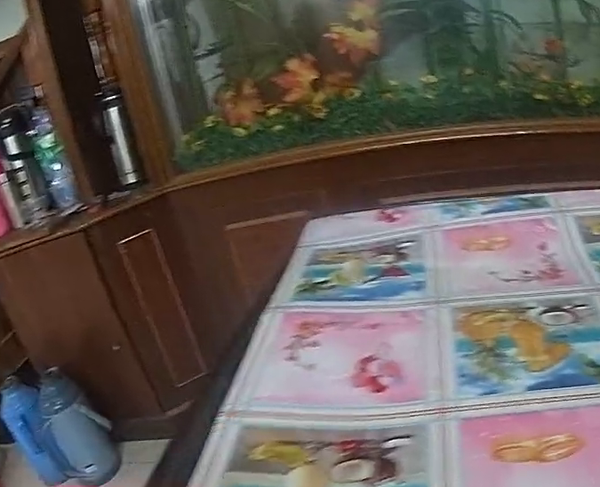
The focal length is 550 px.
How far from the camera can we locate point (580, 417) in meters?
0.288

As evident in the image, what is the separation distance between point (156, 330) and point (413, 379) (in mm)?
1257

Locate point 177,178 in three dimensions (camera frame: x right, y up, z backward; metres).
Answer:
(-0.329, 0.186, -1.456)

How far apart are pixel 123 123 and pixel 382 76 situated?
71.1 cm

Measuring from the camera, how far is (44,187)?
1.590 m

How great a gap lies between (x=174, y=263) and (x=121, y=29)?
0.672 metres

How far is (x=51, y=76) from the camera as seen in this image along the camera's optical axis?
4.544 ft

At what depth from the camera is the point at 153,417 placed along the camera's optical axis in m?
1.560

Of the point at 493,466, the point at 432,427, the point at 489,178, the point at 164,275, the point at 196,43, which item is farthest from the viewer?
the point at 164,275

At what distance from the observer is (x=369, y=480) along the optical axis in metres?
0.287

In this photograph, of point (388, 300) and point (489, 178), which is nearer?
point (388, 300)

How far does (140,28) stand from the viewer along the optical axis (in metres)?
1.374

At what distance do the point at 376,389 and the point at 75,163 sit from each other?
1.356 m

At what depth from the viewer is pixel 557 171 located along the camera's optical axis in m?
1.213

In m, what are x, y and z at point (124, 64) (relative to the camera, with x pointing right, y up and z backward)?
(-0.467, 0.500, -1.370)

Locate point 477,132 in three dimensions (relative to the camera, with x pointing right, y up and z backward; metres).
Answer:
(0.400, 0.275, -1.229)

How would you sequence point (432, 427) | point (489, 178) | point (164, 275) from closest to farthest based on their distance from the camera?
1. point (432, 427)
2. point (489, 178)
3. point (164, 275)

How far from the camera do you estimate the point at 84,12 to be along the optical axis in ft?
4.881

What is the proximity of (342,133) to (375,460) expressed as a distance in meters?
1.130

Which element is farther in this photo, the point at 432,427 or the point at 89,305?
the point at 89,305

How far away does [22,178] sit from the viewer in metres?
1.596

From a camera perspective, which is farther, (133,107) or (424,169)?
(133,107)

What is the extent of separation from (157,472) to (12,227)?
1481mm
